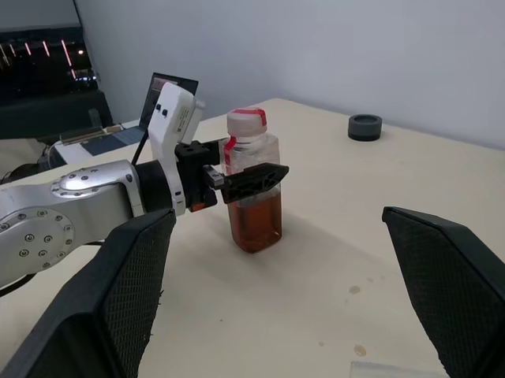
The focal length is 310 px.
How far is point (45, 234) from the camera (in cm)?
21.8
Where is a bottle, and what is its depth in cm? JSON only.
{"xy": [256, 214], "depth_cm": 33.1}
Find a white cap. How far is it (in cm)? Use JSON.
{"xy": [246, 121], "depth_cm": 28.1}
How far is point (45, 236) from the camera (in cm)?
21.9
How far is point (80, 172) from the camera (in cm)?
24.5
